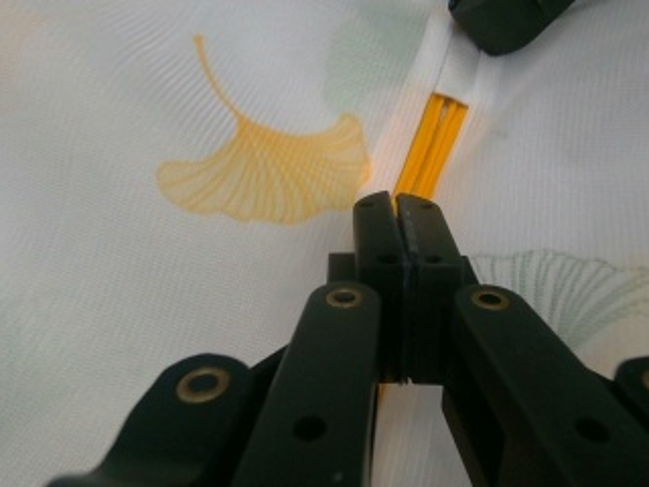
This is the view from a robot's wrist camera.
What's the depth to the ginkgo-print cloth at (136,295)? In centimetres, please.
It's 10.2 cm away.
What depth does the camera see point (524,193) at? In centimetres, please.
Looks like 11.3 cm.
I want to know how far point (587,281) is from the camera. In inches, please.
Around 4.0 in.
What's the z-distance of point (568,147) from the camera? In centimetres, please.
Point (568,147) sits about 11.9 cm away.
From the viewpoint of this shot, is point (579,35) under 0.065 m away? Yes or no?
no
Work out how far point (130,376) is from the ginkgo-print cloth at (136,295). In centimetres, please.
Just about 1.8 cm.
